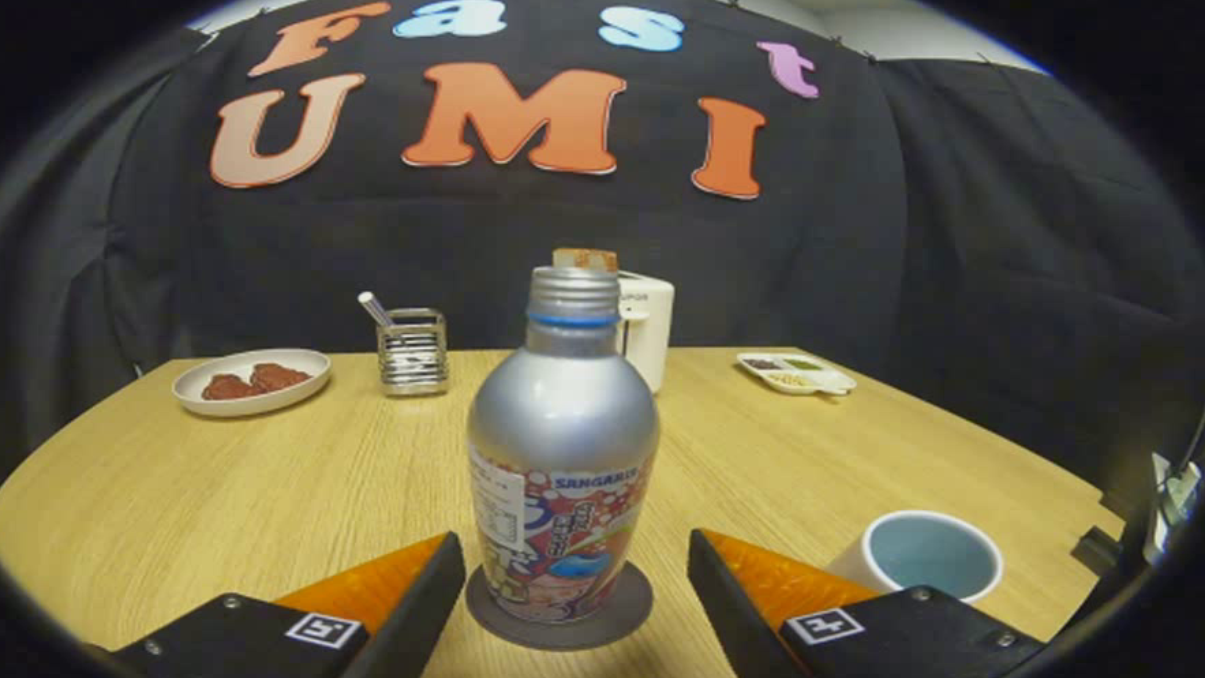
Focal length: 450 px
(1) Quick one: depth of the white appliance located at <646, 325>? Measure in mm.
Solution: 500 mm
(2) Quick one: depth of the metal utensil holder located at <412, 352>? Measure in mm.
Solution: 525 mm
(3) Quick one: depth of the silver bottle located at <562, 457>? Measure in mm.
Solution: 152 mm
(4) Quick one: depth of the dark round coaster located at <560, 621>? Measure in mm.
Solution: 205 mm
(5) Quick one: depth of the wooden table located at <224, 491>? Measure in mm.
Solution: 295 mm
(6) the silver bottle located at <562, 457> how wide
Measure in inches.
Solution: 2.8 in
